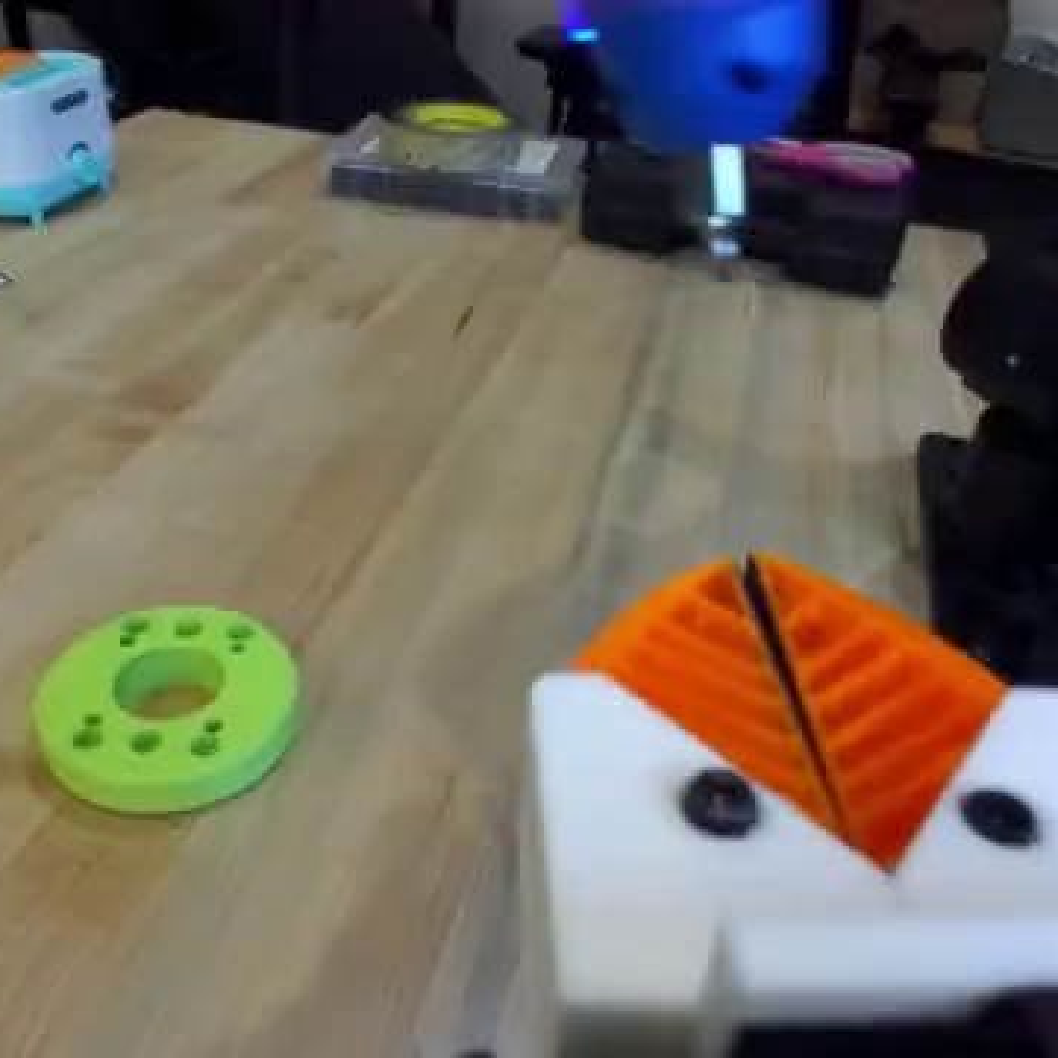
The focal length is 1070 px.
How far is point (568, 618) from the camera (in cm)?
44.9
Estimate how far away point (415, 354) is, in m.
0.639
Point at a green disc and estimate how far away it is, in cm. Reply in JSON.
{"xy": [139, 762], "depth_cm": 34.5}
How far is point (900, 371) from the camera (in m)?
0.666
